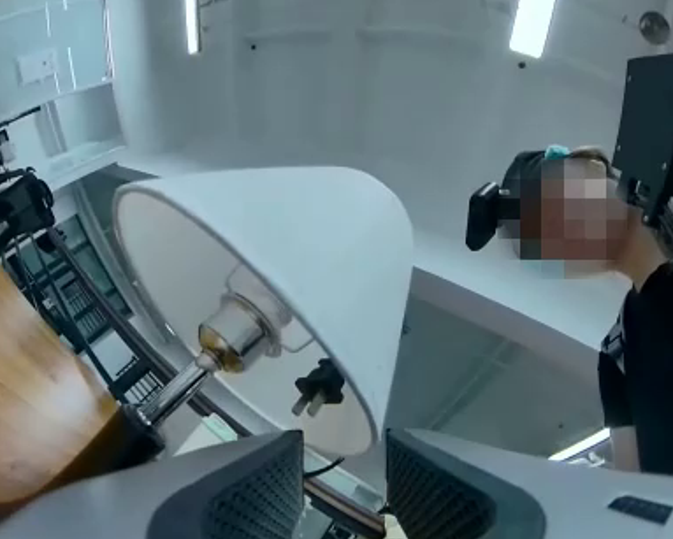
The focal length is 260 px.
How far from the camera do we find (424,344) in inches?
125.77

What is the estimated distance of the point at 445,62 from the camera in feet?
6.268

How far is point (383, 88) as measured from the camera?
2.327 m

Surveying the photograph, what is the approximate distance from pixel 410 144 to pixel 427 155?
205 mm

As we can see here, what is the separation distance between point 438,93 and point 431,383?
356.4cm

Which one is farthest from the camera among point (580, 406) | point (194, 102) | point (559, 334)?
point (194, 102)

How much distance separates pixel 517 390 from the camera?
269.3 centimetres

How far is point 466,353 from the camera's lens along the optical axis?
9.503 ft

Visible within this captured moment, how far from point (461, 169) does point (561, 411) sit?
321.8cm

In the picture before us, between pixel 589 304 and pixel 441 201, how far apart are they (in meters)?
1.575

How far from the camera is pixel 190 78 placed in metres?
3.216

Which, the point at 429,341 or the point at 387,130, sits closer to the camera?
the point at 387,130

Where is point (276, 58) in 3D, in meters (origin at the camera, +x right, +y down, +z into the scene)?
(-0.713, -2.468, 2.693)

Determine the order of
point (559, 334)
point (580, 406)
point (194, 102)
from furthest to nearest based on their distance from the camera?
point (194, 102) > point (580, 406) > point (559, 334)

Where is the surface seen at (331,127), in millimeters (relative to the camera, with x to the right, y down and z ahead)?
(-71, -1588, 2816)

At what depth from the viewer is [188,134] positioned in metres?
3.842

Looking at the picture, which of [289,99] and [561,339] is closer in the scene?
[561,339]

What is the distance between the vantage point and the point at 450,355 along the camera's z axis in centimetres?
304.5

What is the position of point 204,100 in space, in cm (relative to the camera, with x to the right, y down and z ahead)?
(-190.0, -246.0, 337.0)

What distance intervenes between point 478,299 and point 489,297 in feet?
0.200

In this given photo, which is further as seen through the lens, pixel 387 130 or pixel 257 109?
pixel 257 109

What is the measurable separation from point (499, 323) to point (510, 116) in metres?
1.744

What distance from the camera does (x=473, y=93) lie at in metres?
1.916
